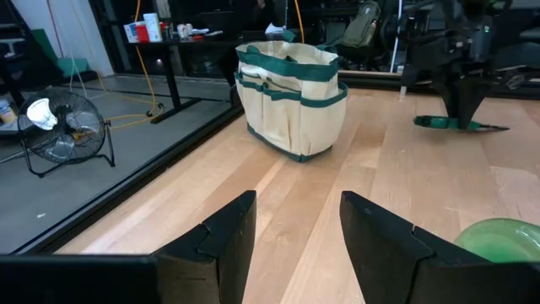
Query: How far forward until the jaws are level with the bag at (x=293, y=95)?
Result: about 26.4 centimeters
